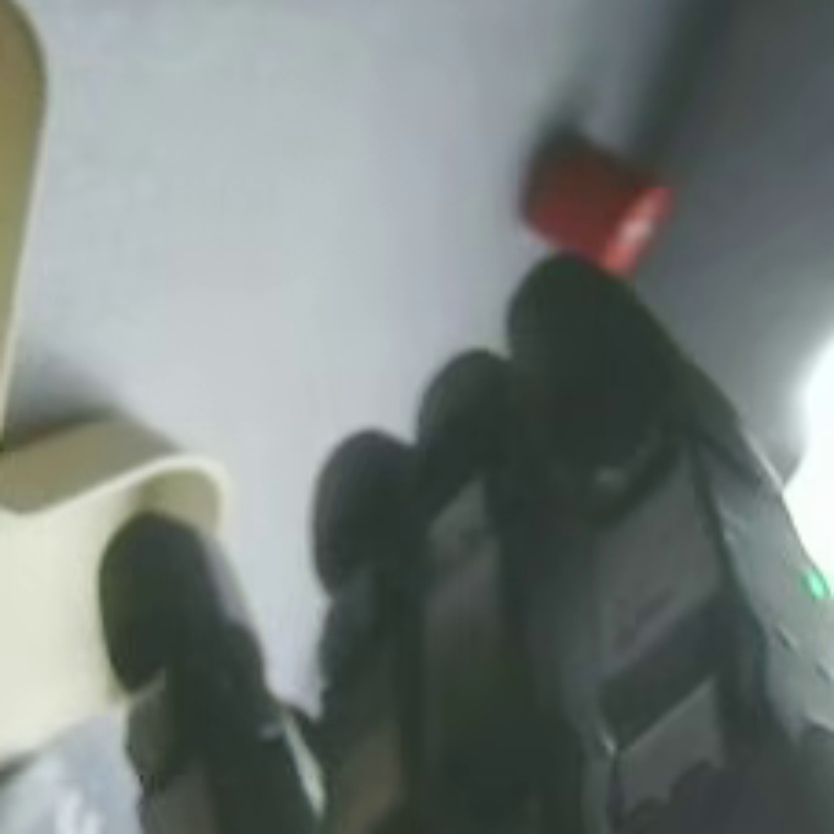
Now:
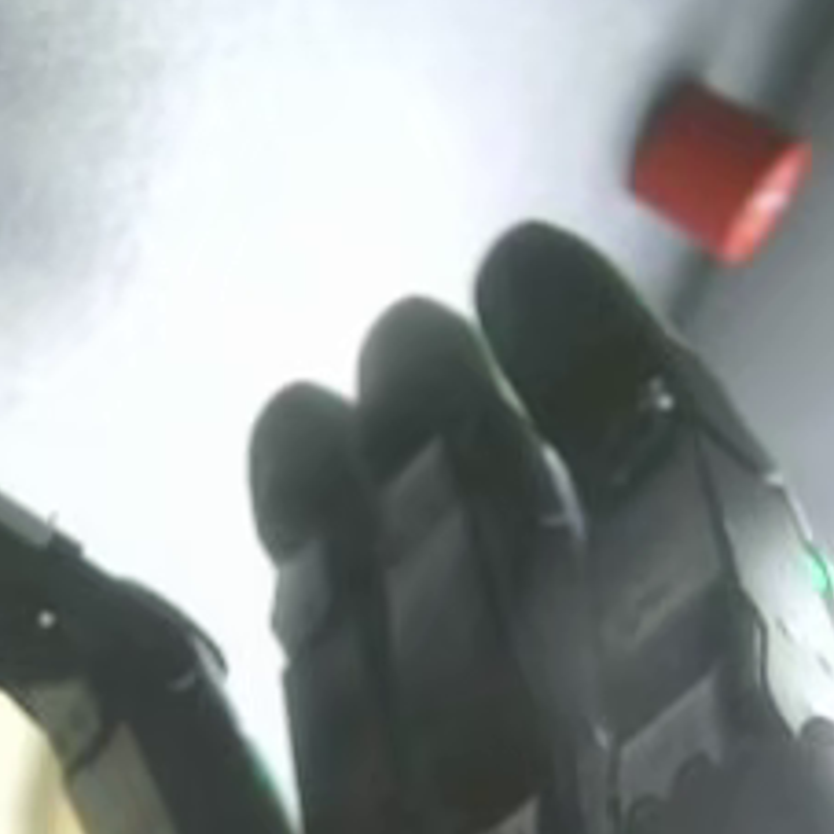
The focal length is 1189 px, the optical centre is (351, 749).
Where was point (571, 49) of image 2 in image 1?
[476, 104]
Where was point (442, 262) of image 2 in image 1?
[374, 271]
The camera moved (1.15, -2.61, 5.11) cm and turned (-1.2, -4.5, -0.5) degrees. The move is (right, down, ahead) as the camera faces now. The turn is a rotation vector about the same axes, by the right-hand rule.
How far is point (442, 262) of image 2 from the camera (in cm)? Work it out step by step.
Same point in image 1: (374, 271)
Lens distortion: small
Without the rotation = (374, 271) rotated by (1.2, 4.5, 0.5) degrees = (473, 240)
Shift in x = 473 - 442 = 31 px
Pixels from centre = 473 - 351 = 122 px
Depth = (focal length * move right - pixels from centre * move ahead) / shift = (1189 * 1.15 - 122 * 5.11) / 31 = (1367.35 - 623.42) / 31 = 743.93 / 31 = 24.0 cm
